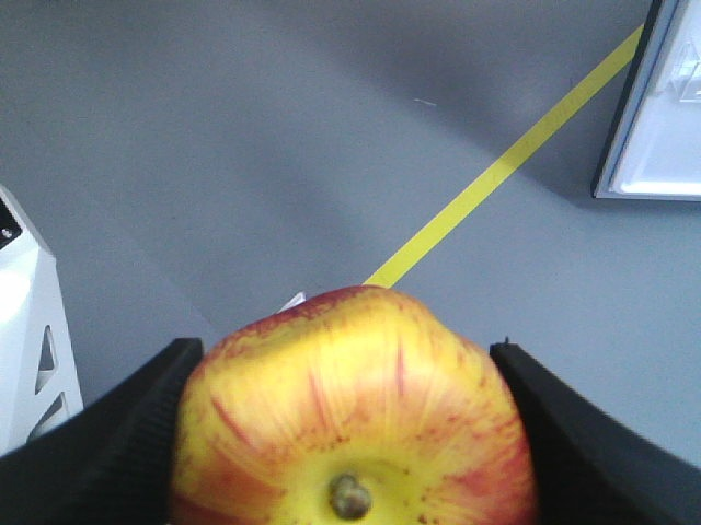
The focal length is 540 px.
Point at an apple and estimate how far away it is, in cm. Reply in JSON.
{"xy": [344, 409], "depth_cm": 9.3}
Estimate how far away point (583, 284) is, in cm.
113.4
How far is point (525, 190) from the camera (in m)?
1.280
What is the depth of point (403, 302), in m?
0.111
